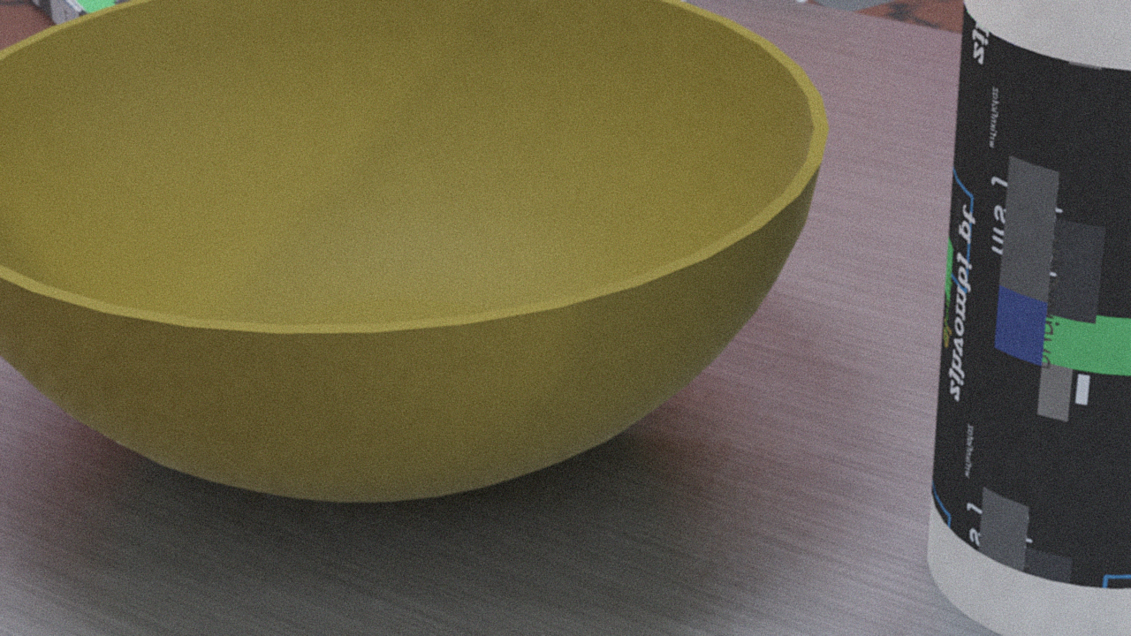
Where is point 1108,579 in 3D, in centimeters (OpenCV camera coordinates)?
(9.6, 4.6, 42.1)

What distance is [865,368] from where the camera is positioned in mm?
524

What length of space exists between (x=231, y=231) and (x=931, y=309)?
164 millimetres

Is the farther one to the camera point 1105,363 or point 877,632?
point 877,632

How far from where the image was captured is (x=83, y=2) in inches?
27.58

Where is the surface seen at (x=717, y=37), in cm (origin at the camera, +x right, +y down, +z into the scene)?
(3.4, -6.3, 53.2)

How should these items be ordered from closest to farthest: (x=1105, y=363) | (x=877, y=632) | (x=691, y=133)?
(x=1105, y=363) → (x=877, y=632) → (x=691, y=133)

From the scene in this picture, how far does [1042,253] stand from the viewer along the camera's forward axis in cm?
39.8

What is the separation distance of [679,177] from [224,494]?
0.425 ft

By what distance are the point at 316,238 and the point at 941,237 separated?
15.2cm

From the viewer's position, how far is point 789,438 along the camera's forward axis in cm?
49.8

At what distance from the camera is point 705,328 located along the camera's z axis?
17.40 inches

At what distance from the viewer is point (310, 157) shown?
56.7cm

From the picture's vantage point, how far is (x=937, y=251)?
575 millimetres

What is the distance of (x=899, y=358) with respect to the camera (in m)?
0.53

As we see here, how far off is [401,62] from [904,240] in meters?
0.13

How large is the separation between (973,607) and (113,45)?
9.38 inches

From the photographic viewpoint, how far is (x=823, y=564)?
0.46m

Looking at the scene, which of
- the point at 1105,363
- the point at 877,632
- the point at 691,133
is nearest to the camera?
the point at 1105,363

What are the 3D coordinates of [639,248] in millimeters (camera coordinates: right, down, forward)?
(17, -16, 539)

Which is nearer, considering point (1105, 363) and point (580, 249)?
point (1105, 363)

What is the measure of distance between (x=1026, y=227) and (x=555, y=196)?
7.05 inches
